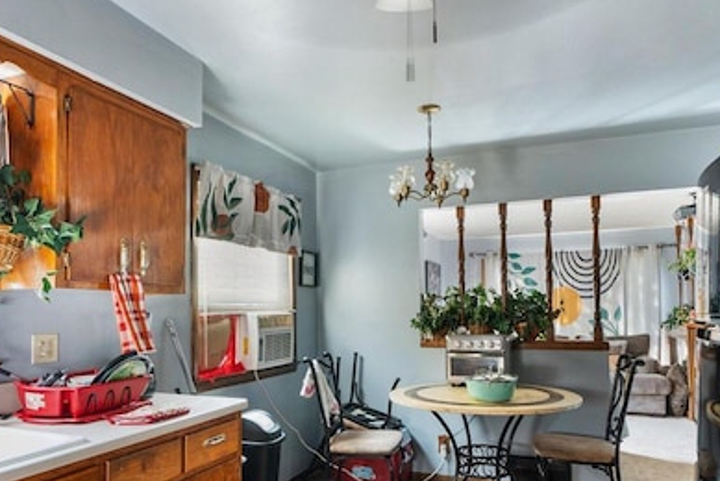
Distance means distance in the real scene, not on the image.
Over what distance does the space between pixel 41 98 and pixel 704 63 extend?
287 centimetres

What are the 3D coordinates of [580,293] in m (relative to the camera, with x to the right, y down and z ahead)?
(3.41, 0.86, 8.79)

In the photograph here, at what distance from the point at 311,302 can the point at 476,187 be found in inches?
60.8

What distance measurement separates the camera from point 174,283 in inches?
95.7

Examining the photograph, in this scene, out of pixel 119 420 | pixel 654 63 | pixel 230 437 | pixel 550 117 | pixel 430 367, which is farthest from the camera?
pixel 430 367

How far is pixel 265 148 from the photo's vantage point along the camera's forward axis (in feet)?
12.9

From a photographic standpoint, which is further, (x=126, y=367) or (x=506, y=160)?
(x=506, y=160)

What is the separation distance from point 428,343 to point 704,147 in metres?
2.19

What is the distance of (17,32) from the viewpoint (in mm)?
1742

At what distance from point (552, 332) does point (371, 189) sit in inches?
68.5

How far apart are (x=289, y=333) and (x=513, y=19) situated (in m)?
2.51

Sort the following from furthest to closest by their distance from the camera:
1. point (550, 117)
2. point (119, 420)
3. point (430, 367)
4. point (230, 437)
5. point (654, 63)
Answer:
point (430, 367)
point (550, 117)
point (654, 63)
point (230, 437)
point (119, 420)

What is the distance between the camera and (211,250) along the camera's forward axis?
3.28 m

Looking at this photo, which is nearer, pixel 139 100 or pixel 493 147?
pixel 139 100

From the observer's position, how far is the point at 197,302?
10.1 ft

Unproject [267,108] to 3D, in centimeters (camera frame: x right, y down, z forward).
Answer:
(-54, -75, 327)

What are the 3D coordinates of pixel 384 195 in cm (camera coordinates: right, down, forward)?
(18, -34, 445)

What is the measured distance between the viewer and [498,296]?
13.1 ft

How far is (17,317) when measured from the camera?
2.00m

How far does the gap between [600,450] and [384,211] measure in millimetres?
2255

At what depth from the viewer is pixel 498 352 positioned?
148 inches

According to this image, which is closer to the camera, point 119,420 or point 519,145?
point 119,420

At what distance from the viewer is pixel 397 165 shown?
4442 millimetres
